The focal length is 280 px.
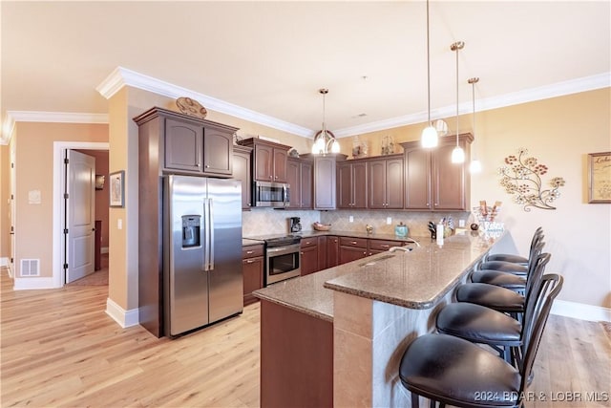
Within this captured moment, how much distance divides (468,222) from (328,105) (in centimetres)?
278

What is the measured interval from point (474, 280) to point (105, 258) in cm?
845

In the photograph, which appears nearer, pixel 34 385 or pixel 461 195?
pixel 34 385

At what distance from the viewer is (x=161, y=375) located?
7.70ft

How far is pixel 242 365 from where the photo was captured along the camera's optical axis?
8.14 feet

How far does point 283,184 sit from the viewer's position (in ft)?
15.6

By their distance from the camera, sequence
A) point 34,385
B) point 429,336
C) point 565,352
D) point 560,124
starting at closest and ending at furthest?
point 429,336, point 34,385, point 565,352, point 560,124

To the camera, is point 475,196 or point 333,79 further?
point 475,196

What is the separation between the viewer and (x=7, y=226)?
20.2 feet

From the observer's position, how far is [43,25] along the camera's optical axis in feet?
7.87

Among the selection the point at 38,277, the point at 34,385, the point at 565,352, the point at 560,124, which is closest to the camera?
the point at 34,385

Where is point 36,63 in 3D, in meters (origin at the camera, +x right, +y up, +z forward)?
(-2.85, 1.49, 3.00)

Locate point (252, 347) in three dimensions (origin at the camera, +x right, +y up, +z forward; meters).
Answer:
(-0.52, -1.42, 2.80)

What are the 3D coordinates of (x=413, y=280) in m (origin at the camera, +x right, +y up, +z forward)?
(0.49, -0.35, 1.28)

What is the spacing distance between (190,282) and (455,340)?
8.58 ft

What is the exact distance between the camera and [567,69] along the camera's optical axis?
3.20 metres

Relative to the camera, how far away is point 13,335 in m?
3.01

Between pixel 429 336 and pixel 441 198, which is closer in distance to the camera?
pixel 429 336

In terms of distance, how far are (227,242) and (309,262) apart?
1853 mm

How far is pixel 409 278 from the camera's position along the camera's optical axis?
1.31 m

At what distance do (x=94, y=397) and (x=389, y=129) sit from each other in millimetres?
5125

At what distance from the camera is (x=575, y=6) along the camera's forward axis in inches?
86.4

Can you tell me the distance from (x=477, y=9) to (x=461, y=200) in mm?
2555
